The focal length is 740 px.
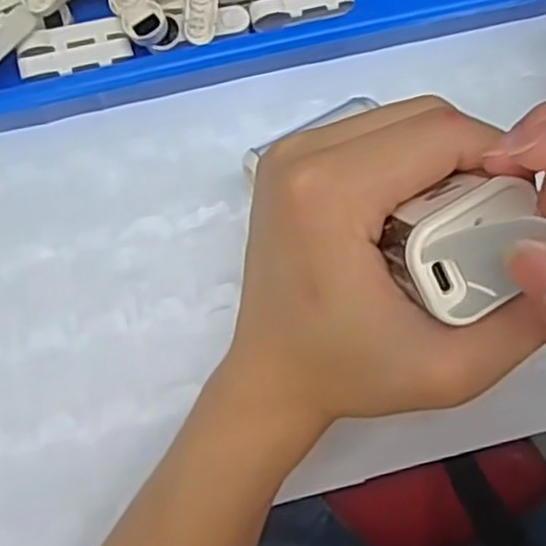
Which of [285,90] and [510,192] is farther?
[285,90]

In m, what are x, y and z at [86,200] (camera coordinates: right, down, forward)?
(-0.083, -0.033, 0.334)

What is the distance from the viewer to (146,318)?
33.3 cm

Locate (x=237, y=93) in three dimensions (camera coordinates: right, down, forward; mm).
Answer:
(-17, -85, 341)

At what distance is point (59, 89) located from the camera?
333 millimetres

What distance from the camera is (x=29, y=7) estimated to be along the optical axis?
32.3cm

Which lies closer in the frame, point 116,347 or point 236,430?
point 236,430

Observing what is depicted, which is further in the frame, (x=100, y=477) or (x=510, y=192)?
(x=100, y=477)

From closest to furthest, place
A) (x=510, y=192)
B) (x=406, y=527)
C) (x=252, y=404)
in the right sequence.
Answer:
(x=510, y=192) < (x=252, y=404) < (x=406, y=527)

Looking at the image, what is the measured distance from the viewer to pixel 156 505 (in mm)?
261

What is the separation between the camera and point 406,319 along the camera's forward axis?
19.7 centimetres

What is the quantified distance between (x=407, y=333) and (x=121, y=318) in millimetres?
169

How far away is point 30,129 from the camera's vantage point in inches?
13.18

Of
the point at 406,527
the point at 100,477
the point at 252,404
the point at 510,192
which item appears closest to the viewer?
the point at 510,192

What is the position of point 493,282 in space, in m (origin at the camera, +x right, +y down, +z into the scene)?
(0.056, 0.002, 0.186)

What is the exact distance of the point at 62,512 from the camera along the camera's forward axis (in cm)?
31.9

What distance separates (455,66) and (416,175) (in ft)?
0.552

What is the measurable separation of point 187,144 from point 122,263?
2.38 inches

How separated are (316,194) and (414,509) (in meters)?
0.434

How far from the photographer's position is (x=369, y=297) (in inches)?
7.84

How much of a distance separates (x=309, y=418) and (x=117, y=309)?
0.437 feet

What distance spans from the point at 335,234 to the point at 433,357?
0.041m

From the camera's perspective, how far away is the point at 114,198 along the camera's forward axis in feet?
1.095
